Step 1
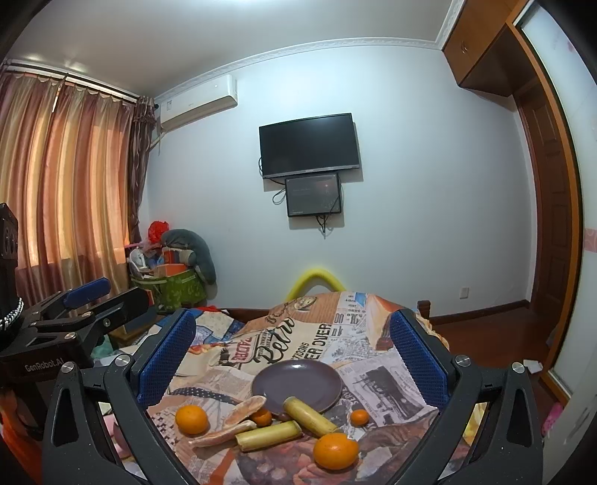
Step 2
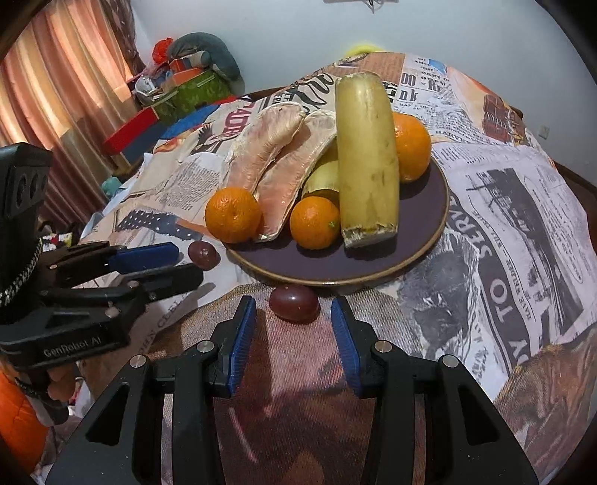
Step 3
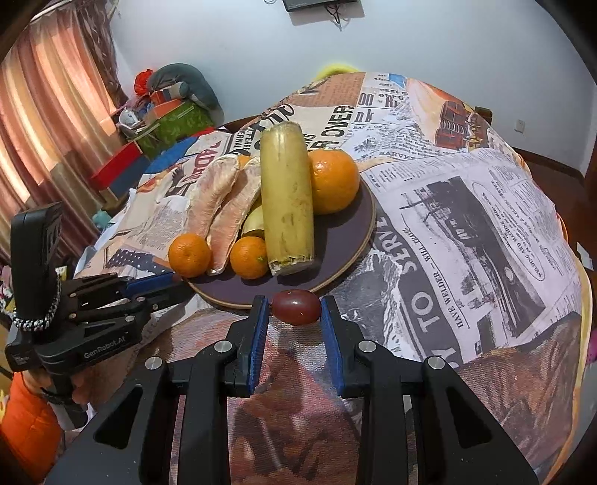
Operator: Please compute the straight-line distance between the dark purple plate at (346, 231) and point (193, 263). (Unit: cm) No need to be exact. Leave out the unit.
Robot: 13
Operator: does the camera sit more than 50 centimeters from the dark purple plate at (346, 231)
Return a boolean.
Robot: false
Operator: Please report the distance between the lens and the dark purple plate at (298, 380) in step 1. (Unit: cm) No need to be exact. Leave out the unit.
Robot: 47
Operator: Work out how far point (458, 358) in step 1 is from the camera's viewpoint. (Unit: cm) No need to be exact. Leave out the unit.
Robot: 6
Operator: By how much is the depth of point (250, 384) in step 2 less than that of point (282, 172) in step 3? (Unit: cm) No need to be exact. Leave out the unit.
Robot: 4
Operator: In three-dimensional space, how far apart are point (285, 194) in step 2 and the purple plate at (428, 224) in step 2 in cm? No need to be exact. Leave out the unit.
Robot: 10
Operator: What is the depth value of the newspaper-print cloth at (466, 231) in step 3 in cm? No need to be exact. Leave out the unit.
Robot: 16
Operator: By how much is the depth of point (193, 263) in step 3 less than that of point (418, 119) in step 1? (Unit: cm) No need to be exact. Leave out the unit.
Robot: 124
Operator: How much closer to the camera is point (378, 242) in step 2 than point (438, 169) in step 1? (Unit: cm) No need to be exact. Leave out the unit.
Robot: 130
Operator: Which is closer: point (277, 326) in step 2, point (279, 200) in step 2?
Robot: point (277, 326) in step 2
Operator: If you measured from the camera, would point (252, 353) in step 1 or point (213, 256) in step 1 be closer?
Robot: point (252, 353) in step 1
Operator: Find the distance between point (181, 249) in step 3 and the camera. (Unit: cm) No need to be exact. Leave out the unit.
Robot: 17
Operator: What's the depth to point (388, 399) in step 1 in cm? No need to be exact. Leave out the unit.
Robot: 36
